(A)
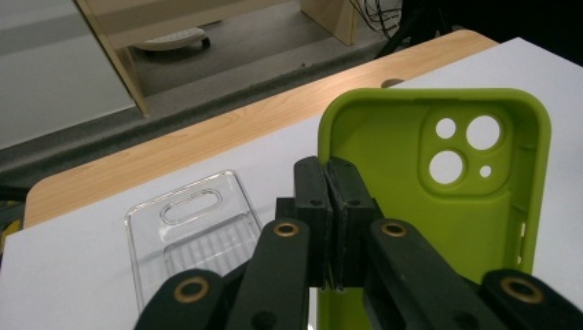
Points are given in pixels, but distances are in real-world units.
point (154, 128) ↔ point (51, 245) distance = 113 cm.
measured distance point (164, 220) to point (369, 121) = 29 cm.
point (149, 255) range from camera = 30 cm.
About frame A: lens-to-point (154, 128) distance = 136 cm.
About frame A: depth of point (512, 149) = 9 cm.
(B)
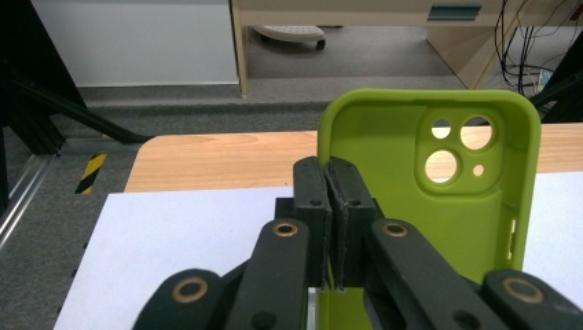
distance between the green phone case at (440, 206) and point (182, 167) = 27 cm.
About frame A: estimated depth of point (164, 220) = 33 cm.
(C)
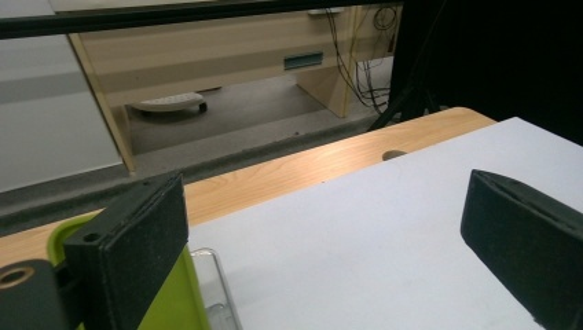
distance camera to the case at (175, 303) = 20 cm.
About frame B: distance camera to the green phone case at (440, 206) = 10 cm.
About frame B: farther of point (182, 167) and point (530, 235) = Point (182, 167).
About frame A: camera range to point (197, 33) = 167 cm.
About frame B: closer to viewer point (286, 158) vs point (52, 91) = Point (286, 158).
